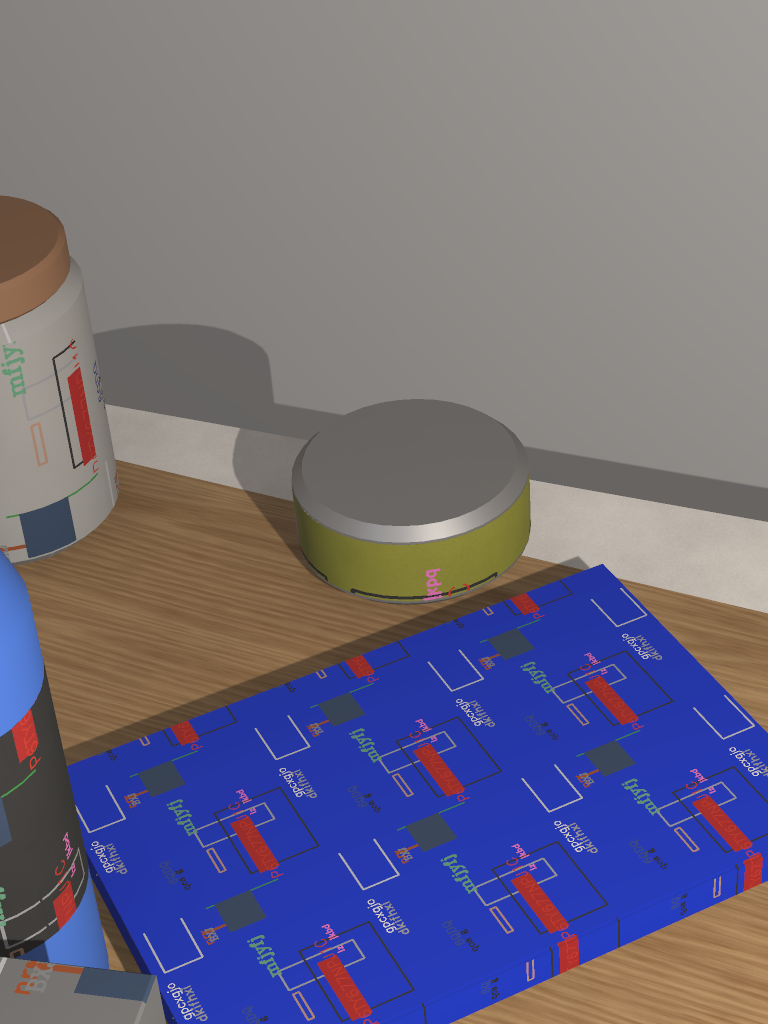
Q1. What is the depth value of the spot at (86, 276)?
A1. Approximately 45.7 inches.

Q2. How far does the can located at (412, 501) lie from the point of view of this shot?
A2. Approximately 28.0 inches.

Q3. Give the depth of the spot at (271, 741) relative to the camera.
A3. Approximately 25.7 inches.

Q4. What's the distance from my viewpoint to the spot at (373, 597)?
A4. Approximately 28.2 inches.

Q5. I need the actual distance from the spot at (271, 741) to the can located at (412, 501), not the on-screen one.
A5. Approximately 4.2 inches.

Q6. What is the distance between the spot at (86, 276) and the spot at (373, 597), measured point to point?
A6. Approximately 19.8 inches.

Q7. From the spot at (368, 527), how far is the spot at (158, 780)?
A7. Approximately 4.7 inches.

Q8. Report the depth value at the spot at (158, 780).
A8. Approximately 25.3 inches.

